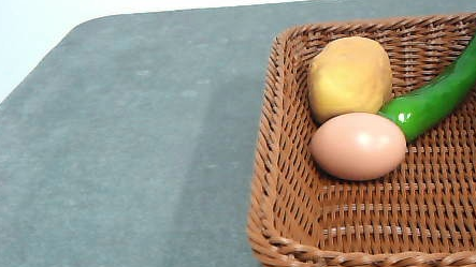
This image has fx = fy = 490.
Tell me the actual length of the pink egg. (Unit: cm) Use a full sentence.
From one end to the other, the pink egg is roughly 5.9 cm.
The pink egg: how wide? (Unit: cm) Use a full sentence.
The true width of the pink egg is 4.2 cm.
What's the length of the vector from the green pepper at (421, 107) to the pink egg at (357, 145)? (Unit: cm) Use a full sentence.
The real-world distance between the green pepper at (421, 107) and the pink egg at (357, 145) is approximately 7.4 cm.
